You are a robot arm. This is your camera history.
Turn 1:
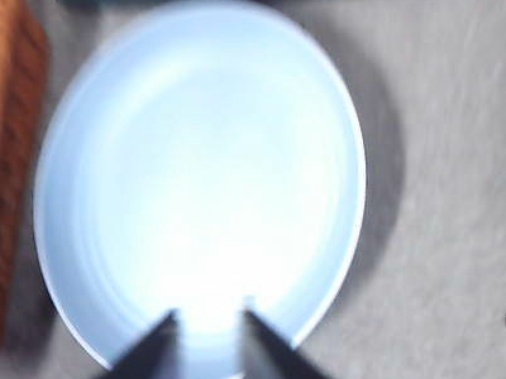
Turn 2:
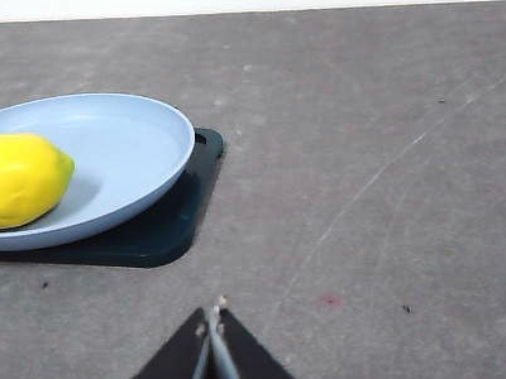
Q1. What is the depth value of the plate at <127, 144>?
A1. Roughly 42.5 cm from the viewpoint.

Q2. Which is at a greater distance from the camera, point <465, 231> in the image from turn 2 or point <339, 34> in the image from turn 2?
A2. Point <339, 34> in the image from turn 2, by depth.

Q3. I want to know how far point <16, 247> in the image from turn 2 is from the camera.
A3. It's 31.3 cm away.

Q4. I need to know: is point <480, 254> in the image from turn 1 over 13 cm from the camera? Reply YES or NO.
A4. YES.

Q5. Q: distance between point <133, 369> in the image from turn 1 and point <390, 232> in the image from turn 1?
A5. Roughly 18.7 cm in a straight line.

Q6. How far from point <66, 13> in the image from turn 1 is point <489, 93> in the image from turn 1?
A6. Approximately 27.1 cm.

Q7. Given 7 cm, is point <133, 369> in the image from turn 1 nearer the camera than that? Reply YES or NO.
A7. NO.

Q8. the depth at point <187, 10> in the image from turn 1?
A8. Roughly 29.8 cm.

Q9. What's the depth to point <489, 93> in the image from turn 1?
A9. I'd say 25.3 cm.

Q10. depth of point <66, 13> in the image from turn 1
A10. I'd estimate 38.3 cm.

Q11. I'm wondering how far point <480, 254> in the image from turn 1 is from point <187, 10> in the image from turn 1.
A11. Looks like 18.3 cm.

